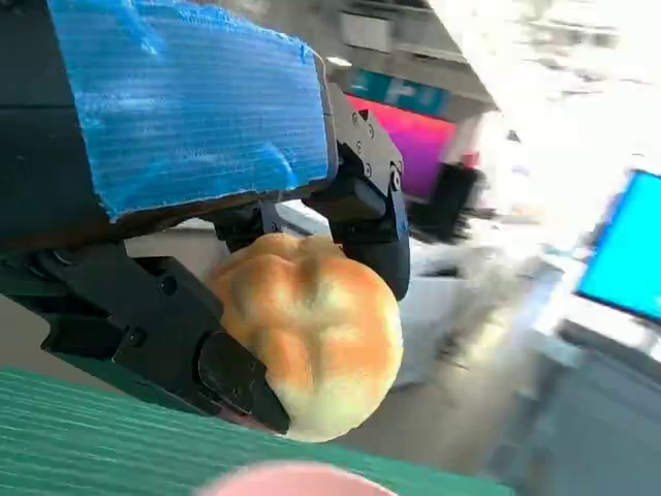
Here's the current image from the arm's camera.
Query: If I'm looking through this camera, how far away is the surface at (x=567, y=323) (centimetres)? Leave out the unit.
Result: 94.0
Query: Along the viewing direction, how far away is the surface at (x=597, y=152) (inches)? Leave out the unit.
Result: 174.6
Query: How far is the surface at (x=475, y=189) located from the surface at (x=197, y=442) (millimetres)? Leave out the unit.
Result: 1545
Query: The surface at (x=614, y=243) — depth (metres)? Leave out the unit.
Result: 1.018
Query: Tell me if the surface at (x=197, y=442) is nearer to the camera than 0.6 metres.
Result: yes
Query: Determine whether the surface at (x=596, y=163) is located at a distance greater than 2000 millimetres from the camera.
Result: yes
